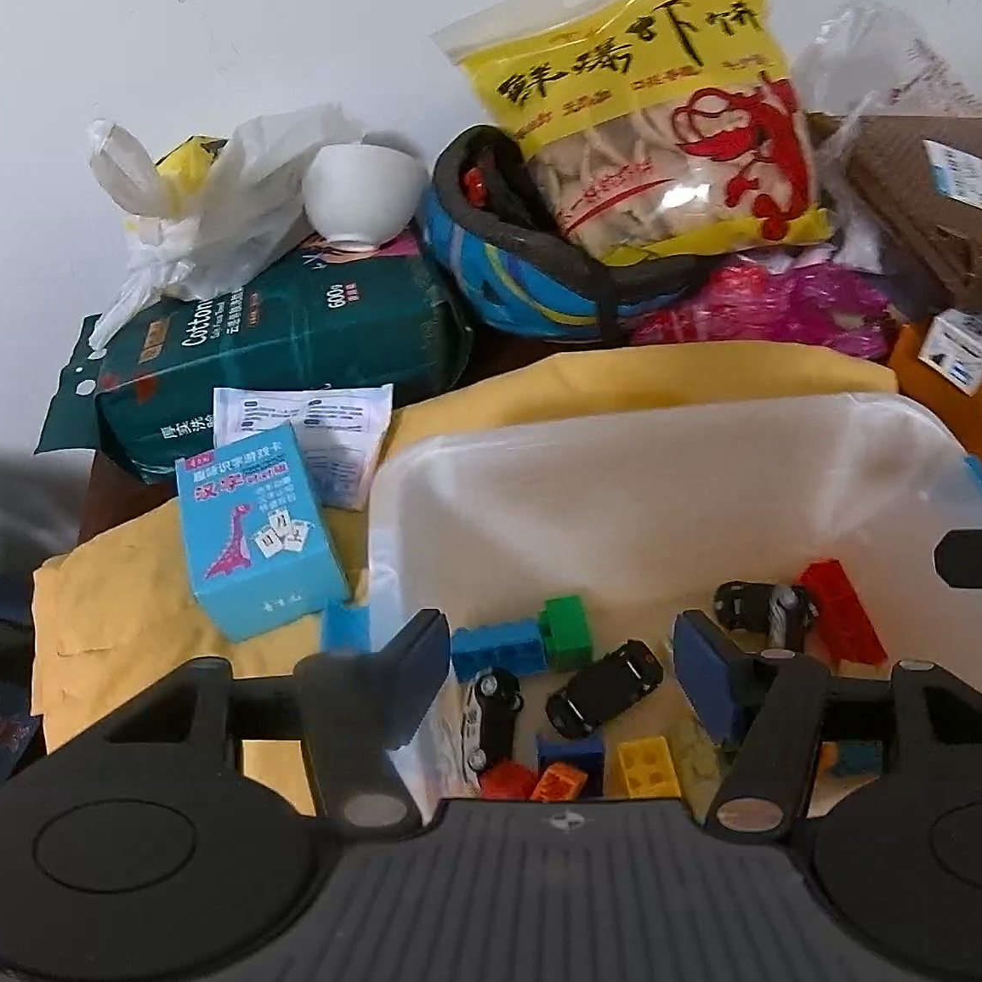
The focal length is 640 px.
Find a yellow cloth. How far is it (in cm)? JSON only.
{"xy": [119, 619], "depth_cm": 28.7}
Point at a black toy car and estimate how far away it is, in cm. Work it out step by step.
Pixel: (629, 672)
Edge pixels: (552, 724), (654, 655)
Span in the image = √((654 − 552)² + (724 − 655)²) = 123 px
True span ≈ 6.2 cm
Depth = focal length × true span ÷ span in the image = 640 × 6.2 ÷ 123 = 32.3 cm
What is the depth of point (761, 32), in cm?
37.5
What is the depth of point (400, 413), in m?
0.40
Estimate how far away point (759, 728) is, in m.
0.08
